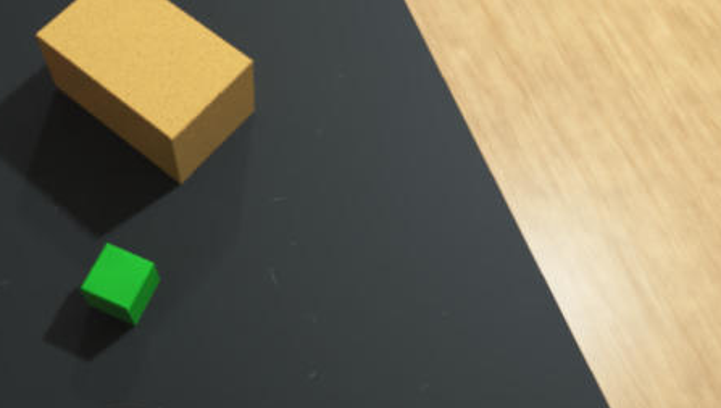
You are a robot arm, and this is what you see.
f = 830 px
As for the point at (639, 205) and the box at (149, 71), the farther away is the point at (639, 205).
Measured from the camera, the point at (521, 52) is 163 centimetres away.
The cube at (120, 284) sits 45 centimetres from the camera.
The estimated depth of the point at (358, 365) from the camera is 47 centimetres.
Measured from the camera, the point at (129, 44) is 48 centimetres away.
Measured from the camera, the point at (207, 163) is 52 centimetres away.
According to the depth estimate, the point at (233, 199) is 51 centimetres from the camera.
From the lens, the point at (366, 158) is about 53 centimetres away.
